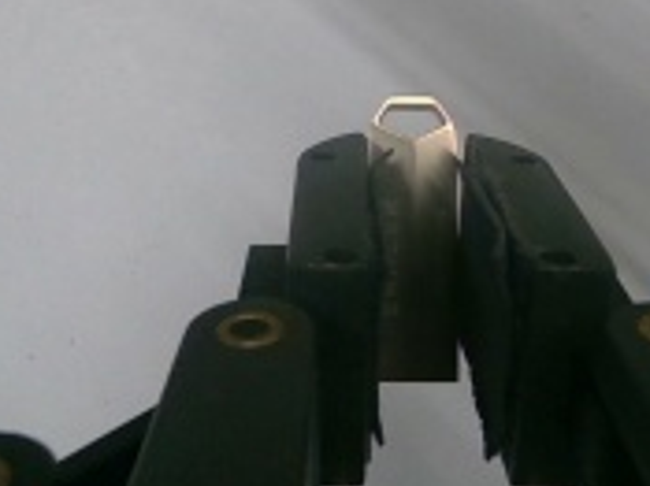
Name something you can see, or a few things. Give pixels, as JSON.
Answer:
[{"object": "small metal tag", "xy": [417, 120]}]

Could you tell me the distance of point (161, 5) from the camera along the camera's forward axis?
0.173 metres

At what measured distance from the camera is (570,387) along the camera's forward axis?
78 mm

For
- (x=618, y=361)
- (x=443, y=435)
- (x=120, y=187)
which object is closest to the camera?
(x=618, y=361)

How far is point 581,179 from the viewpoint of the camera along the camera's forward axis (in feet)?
0.493

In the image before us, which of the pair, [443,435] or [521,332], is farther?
[443,435]

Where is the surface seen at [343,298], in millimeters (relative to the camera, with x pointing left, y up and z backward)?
(-2, -5, -77)

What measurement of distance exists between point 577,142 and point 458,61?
29 millimetres

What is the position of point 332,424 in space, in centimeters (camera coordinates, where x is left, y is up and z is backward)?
(-0.1, -1.7, -7.9)

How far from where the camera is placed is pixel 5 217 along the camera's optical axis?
162mm

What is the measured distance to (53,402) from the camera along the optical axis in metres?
0.150

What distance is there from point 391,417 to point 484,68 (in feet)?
0.232

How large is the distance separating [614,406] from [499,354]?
16 mm

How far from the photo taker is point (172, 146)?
16.3cm

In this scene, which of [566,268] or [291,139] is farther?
[291,139]

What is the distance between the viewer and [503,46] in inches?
6.32

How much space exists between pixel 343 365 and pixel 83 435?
8.6 cm

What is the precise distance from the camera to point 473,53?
16.1 centimetres
